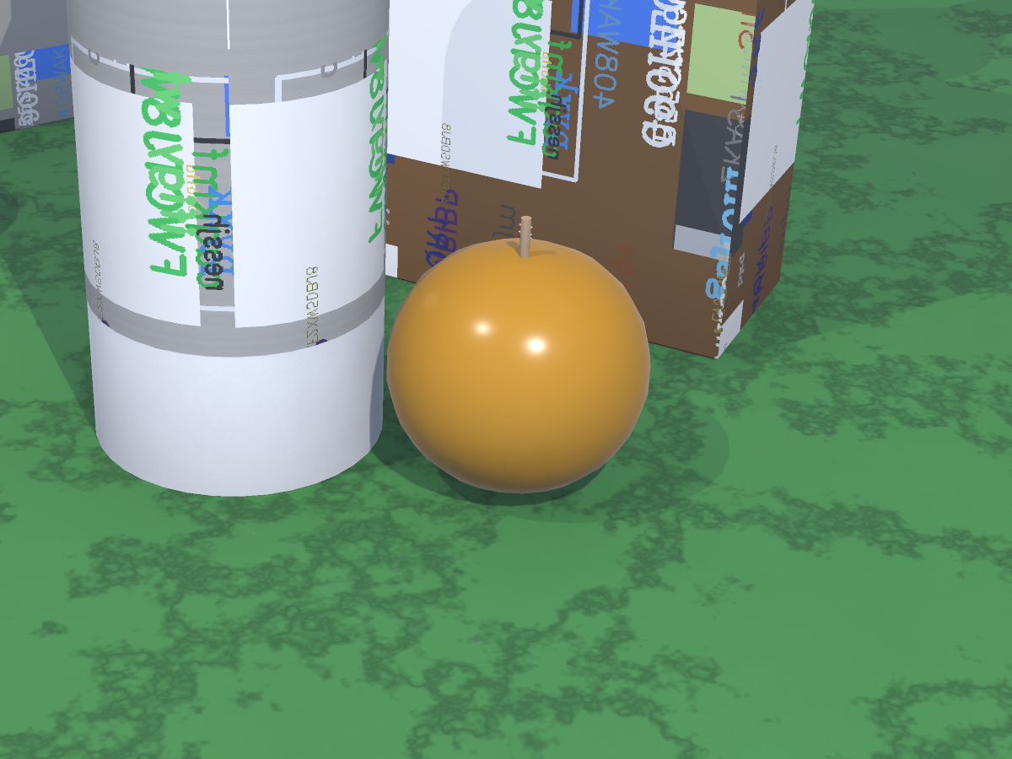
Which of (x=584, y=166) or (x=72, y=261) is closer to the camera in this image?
(x=584, y=166)

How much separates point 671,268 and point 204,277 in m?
0.152

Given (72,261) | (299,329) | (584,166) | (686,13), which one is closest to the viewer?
(299,329)

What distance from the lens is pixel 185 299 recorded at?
0.468 m

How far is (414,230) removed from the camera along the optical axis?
59.2 centimetres

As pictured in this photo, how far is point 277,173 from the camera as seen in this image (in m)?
0.454

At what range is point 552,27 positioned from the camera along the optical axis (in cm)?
54.2

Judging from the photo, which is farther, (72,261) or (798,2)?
(72,261)

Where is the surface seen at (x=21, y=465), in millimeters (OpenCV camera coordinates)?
(-123, 22, 502)

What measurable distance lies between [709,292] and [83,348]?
17.7 cm

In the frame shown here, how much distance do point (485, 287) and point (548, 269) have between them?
0.055 ft

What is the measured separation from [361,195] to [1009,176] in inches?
12.01

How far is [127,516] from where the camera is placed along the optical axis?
1.590 ft

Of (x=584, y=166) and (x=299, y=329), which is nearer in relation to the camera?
(x=299, y=329)

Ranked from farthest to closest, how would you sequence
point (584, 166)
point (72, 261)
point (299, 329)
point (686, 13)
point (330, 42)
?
point (72, 261), point (584, 166), point (686, 13), point (299, 329), point (330, 42)

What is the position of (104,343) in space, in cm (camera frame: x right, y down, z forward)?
(-10.0, -0.9, 49.0)

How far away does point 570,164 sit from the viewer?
559 mm

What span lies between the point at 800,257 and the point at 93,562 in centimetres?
26.3

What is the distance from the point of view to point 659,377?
55.7cm

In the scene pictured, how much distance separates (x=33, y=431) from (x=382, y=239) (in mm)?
107

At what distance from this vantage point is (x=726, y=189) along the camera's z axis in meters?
0.541

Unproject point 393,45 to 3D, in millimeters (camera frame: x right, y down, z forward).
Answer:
(-32, -96, 566)

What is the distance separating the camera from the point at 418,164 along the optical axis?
0.581 m
